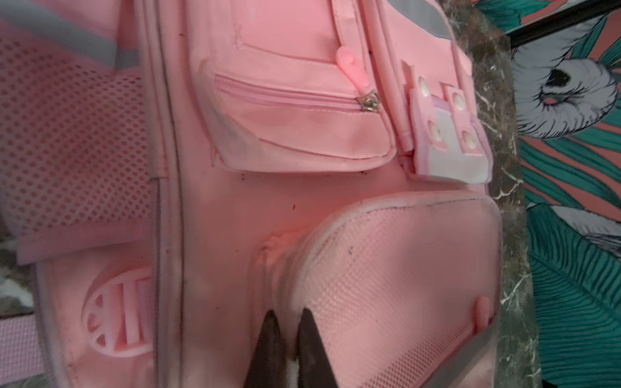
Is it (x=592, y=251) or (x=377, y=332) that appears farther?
(x=592, y=251)

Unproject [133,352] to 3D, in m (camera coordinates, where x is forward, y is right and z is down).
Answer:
(0.122, -0.082, 0.069)

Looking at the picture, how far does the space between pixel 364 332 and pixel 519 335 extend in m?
0.554

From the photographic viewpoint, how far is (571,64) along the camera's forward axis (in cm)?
59.7

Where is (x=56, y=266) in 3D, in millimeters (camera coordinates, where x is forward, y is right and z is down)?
(112, -114, 30)

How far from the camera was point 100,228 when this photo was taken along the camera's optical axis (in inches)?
4.57

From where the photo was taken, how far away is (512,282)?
1.714 feet

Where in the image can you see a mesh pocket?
(388, 292)

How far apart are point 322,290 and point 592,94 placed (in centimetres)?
77.3

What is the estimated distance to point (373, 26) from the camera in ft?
0.658

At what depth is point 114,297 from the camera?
4.66 inches

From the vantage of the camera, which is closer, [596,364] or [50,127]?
[50,127]

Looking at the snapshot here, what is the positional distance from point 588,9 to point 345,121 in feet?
2.433

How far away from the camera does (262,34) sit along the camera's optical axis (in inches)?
5.32

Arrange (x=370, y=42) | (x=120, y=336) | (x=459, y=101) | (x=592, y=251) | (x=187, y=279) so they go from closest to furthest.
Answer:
(x=187, y=279)
(x=120, y=336)
(x=370, y=42)
(x=459, y=101)
(x=592, y=251)

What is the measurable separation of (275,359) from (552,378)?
33.06 inches

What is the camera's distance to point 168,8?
0.339 ft

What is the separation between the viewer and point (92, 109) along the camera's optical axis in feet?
0.367
